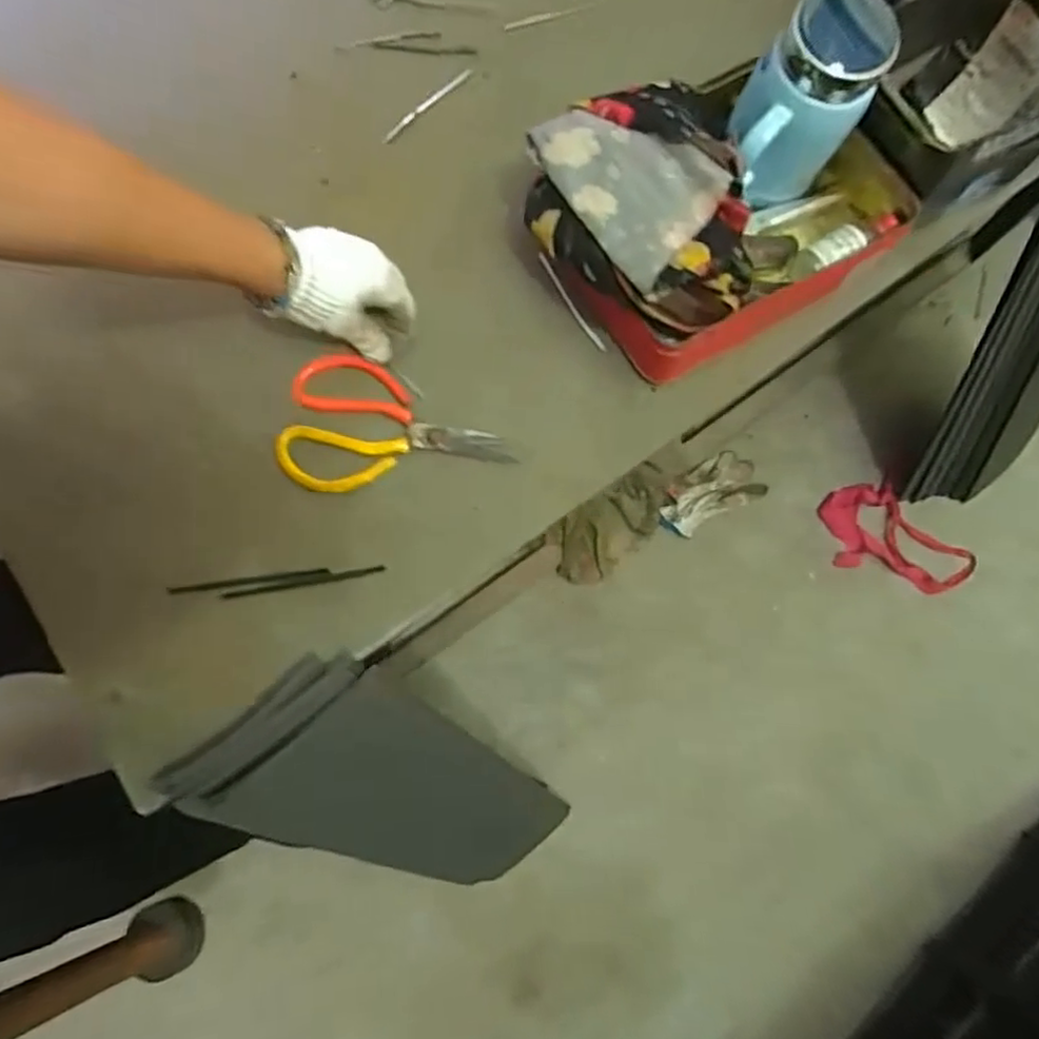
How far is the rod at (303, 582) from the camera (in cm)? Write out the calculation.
Edge pixels: (221, 595), (385, 568)
Physical span ≈ 12.7 cm
Apparent span = √((385 − 221)² + (595 − 568)²) = 166 px
Focal length ≈ 690 px
Distance = focal length × physical span ÷ apparent span = 690 × 12.7 ÷ 166 = 52.8 cm
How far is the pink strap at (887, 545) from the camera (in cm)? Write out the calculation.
Edge pixels: (816, 512), (976, 561)
Physical span ≈ 26.0 cm
Apparent span = √((976 − 816)² + (561 − 512)²) = 167 px
Distance = focal length × physical span ÷ apparent span = 690 × 26.0 ÷ 167 = 107.4 cm
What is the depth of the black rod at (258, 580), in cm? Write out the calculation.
Edge pixels: (166, 592), (329, 569)
Physical span ≈ 12.5 cm
Apparent span = √((329 − 166)² + (592 − 569)²) = 165 px
Distance = focal length × physical span ÷ apparent span = 690 × 12.5 ÷ 165 = 52.3 cm
